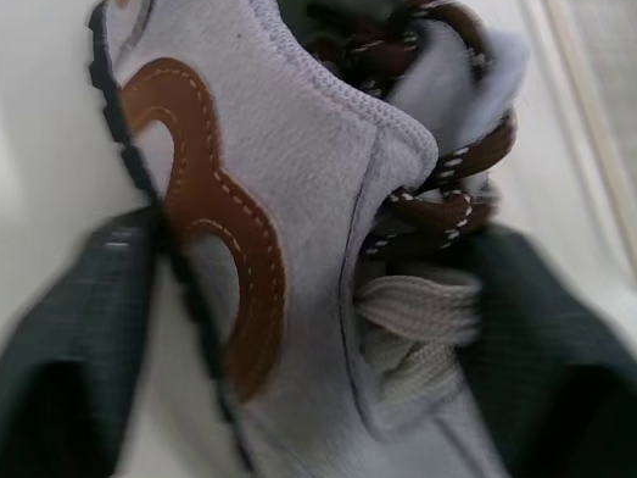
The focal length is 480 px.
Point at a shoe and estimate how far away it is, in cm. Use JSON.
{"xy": [309, 107], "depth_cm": 7.6}
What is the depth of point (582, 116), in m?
0.22
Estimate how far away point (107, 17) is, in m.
0.10
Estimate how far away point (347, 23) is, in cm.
9.9
